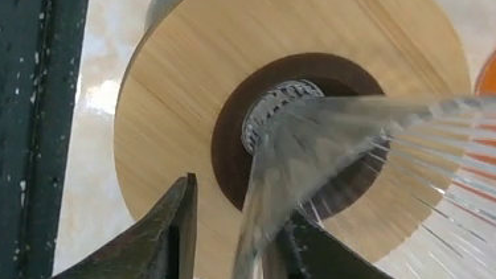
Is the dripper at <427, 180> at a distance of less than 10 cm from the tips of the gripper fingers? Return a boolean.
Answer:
True
